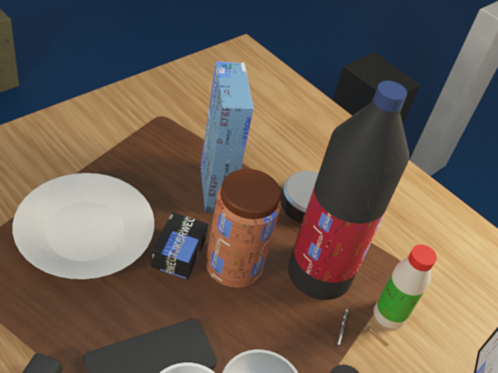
Can you tell if the plate at pixel (83, 225) is closer to the camera than the bottle at pixel (351, 196)? True or false?
Answer:
false
Checking: how far is the box at pixel (225, 128) from my camera right now? Reply in plain English.
Answer:
That's 31.5 in.
What depth does the camera see the spot at (374, 256) at? Reply in plain English.
Answer:
I'd estimate 35.7 in.
Estimate the distance from the camera to the spot at (161, 346). Reply in plain English.
Answer:
Roughly 29.6 in from the viewpoint.
